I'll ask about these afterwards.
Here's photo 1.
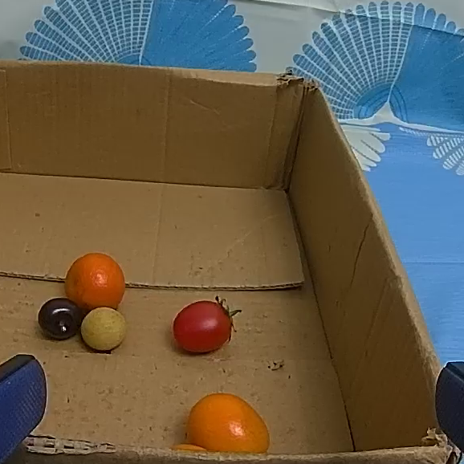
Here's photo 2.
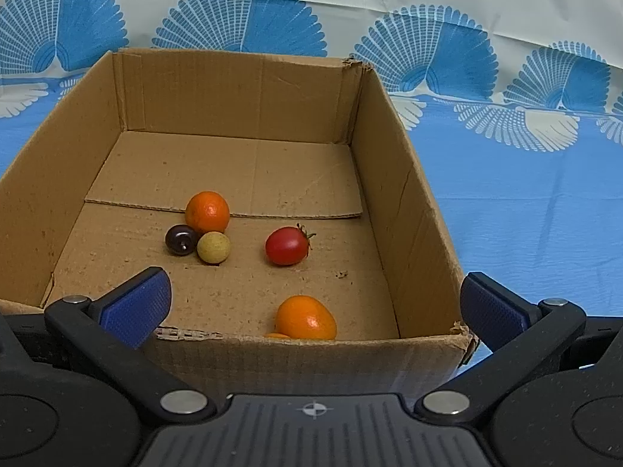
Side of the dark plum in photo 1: left.
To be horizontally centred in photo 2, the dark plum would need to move right.
